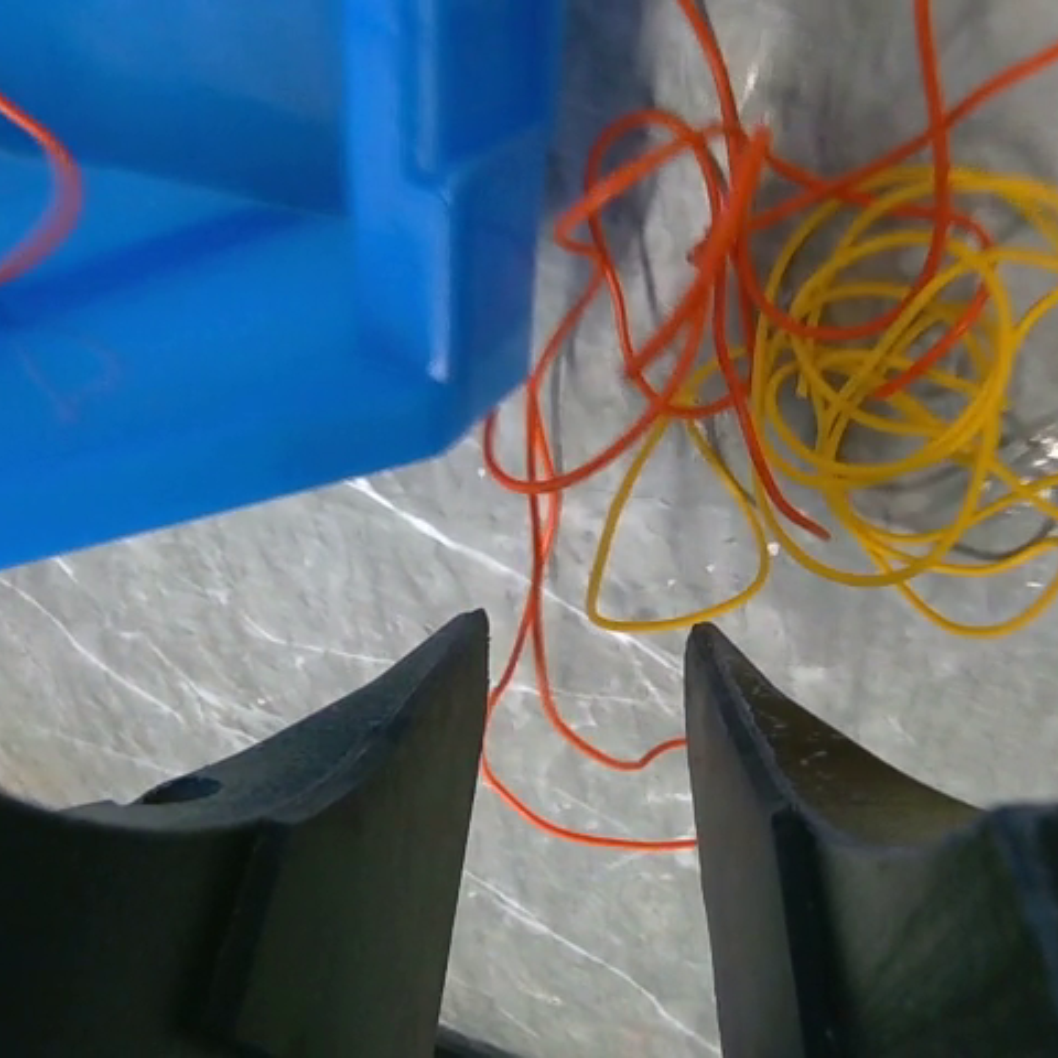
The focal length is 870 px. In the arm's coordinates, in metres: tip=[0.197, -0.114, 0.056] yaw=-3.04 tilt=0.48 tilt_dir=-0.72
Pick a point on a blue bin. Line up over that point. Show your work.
Blue bin: pixel (283, 303)
Going straight down, the gripper lands at: (670, 510)
Offset right in the picture ≈ -0.047 m
Offset up in the picture ≈ 0.055 m
Picture right, in the arm's axes = (cos(yaw), sin(yaw)) = (cos(-3.04), sin(-3.04)) = (-0.995, -0.101)
Picture up, in the arm's axes = (-sin(yaw), cos(yaw)) = (0.101, -0.995)
Move = offset right × picture right + offset up × picture up = -0.047 × (-0.995, -0.101) + 0.055 × (0.101, -0.995) = (0.052, -0.050) m
Target = tip + move = (0.197, -0.114) + (0.052, -0.050) = (0.249, -0.164) m
Distance to move = √(0.052² + (-0.050)²) = 0.072 m
Already lined up (within 0.02 m)? 0.072 ≥ 0.02, so no
